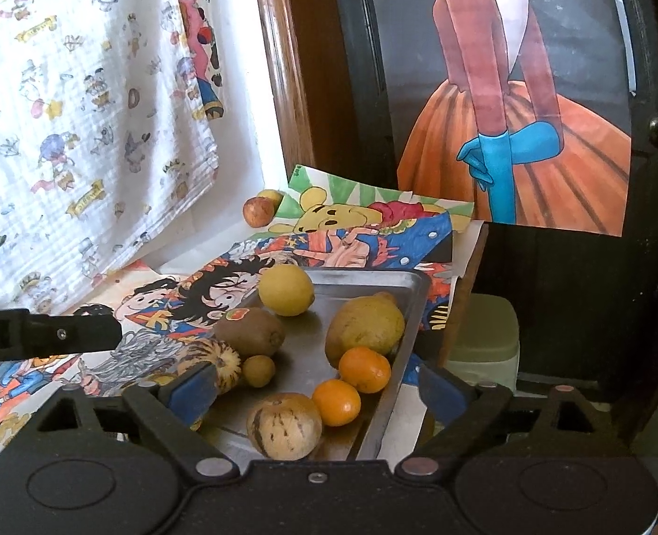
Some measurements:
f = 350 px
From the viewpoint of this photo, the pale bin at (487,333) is 70 centimetres away.
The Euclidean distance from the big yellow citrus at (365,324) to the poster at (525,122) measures 68 centimetres.
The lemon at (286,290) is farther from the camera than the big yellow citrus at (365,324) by 9 centimetres.
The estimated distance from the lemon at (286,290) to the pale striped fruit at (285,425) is 18 centimetres.
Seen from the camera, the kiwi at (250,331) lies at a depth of 29 centimetres.
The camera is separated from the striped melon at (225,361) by 26 centimetres.
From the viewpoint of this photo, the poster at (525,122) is 65 centimetres away.
